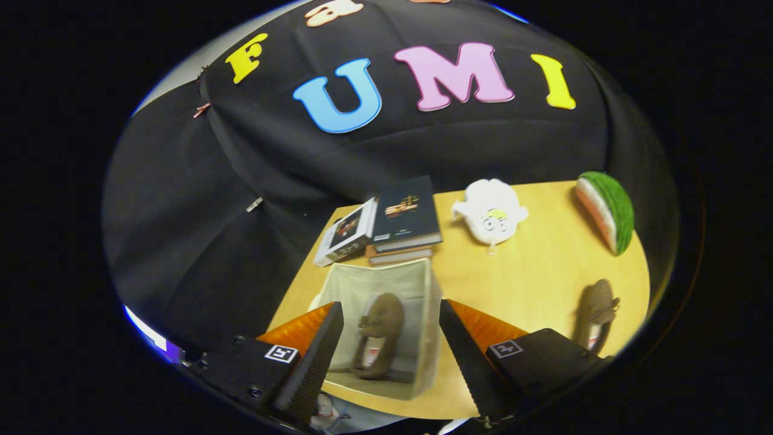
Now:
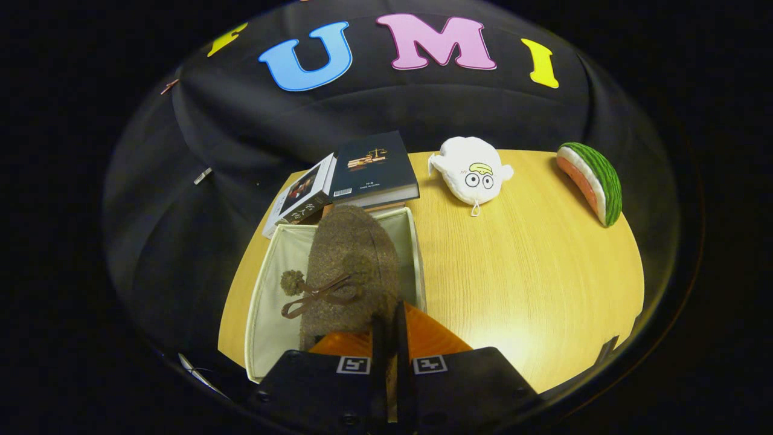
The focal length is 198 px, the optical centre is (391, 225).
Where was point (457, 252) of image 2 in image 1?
[473, 286]
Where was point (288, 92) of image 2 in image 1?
[327, 133]
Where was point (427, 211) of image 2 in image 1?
[451, 249]
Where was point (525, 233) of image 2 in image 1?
[534, 268]
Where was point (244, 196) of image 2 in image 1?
[293, 224]
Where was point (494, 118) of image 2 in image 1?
[517, 151]
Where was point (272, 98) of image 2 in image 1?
[313, 138]
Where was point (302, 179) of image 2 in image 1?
[348, 219]
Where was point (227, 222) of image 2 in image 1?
[276, 246]
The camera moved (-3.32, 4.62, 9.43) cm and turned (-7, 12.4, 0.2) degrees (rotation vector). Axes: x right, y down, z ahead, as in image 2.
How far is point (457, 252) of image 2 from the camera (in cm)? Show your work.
Match in image 1: (473, 286)
Lens distortion: too large to triangulate
Depth ≈ 36.8 cm
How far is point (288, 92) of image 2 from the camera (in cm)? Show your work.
Match in image 1: (327, 133)
Lens distortion: too large to triangulate
Depth ≈ 47.1 cm
